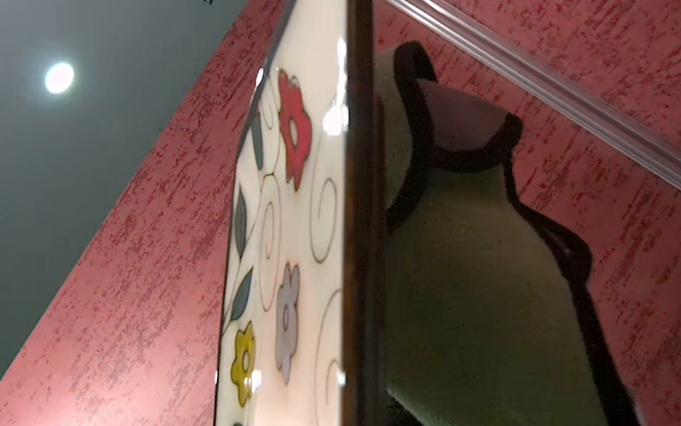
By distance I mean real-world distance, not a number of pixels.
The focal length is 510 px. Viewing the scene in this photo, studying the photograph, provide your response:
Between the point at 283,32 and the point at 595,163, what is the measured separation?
67.8 centimetres

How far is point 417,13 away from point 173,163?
42.7 centimetres

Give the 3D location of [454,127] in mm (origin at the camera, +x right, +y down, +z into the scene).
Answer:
(53, -37, 231)

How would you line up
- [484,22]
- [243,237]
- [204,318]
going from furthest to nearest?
[204,318] > [484,22] > [243,237]

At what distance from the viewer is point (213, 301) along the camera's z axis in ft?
2.50

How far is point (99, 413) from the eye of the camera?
0.77 meters

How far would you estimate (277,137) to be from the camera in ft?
0.51

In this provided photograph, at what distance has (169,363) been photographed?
764mm

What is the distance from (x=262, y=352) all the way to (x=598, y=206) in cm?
68.2

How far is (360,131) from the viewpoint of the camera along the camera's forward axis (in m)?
0.08

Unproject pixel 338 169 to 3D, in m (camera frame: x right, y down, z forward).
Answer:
(0.000, -0.007, 0.089)

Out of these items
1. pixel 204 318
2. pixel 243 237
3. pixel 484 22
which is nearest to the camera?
pixel 243 237

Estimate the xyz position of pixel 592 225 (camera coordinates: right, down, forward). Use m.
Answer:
(0.356, 0.015, 0.712)

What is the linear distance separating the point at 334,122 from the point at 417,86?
158 millimetres

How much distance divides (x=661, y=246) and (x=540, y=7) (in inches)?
14.18

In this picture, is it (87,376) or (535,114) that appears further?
(87,376)

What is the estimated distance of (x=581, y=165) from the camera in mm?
718

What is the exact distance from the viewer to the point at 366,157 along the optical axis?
0.08m

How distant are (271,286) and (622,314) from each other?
69.6 cm

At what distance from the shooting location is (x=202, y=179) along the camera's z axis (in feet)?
2.54

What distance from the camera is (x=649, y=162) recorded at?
2.273 ft

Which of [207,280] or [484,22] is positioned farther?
[207,280]

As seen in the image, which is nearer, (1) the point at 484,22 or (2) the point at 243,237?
(2) the point at 243,237
